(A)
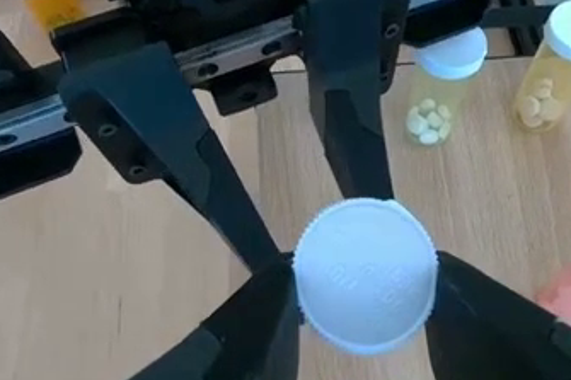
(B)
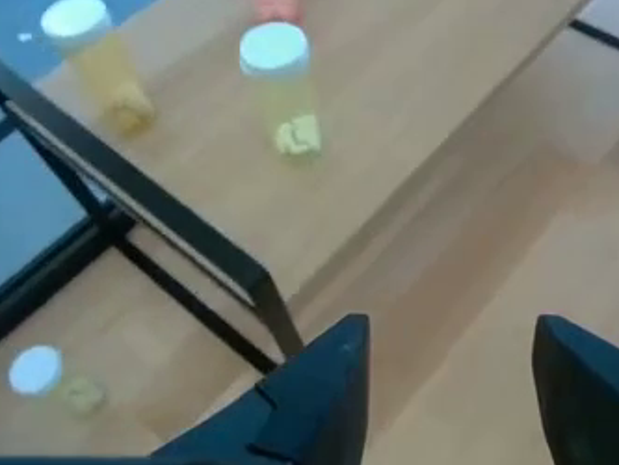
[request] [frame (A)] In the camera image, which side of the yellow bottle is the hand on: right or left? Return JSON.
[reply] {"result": "left"}
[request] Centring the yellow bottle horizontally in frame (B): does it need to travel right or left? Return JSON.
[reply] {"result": "right"}
